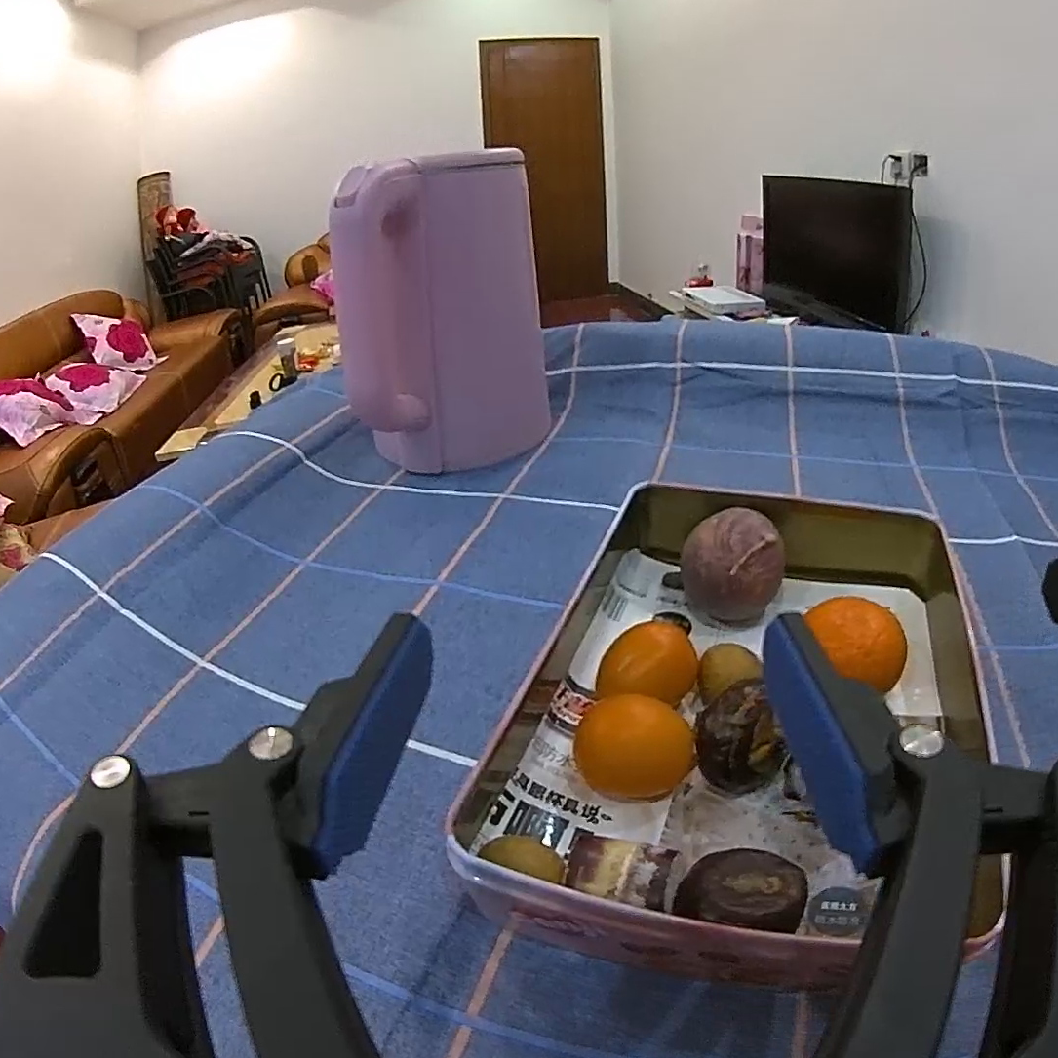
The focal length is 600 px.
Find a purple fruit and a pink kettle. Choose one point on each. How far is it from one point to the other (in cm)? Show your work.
Purple fruit: pixel (733, 558), depth ≈ 23.4 cm
Pink kettle: pixel (429, 241), depth ≈ 33.3 cm
Offset in the image plane ≈ 23.3 cm
Depth offset = 33.3 - 23.4 = 9.9 cm
Total distance = √(offset in the image plane² + depth offset²) = √(23.3² + 9.9²) = 25.3 cm
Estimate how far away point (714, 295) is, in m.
2.194
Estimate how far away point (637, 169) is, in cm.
361.9
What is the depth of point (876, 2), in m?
1.287
